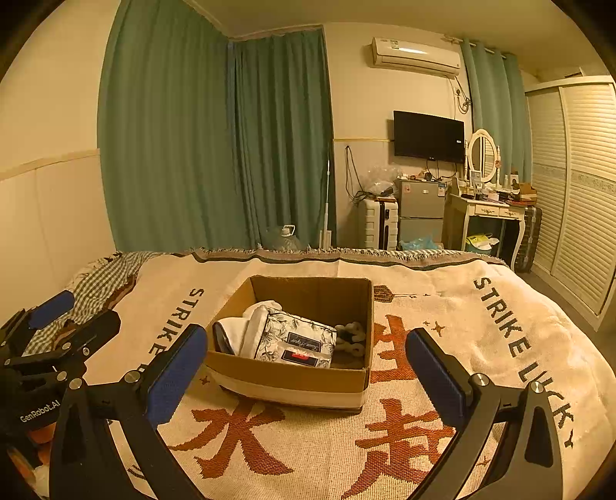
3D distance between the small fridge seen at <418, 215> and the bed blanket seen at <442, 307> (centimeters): 150
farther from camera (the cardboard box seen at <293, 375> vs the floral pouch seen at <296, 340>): floral pouch
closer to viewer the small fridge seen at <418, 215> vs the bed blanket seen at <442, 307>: bed blanket
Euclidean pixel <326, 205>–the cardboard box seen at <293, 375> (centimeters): 209
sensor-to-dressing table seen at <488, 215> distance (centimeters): 157
